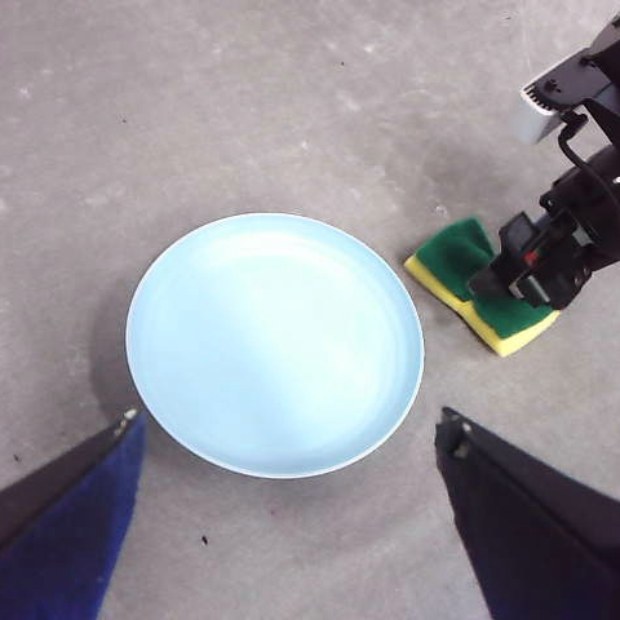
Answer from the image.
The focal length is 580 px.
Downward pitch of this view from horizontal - 57 degrees
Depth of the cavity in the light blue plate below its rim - 0.018 m
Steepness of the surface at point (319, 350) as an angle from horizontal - 1 degree
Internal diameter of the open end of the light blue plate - 0.195 m
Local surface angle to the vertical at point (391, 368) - 69 degrees
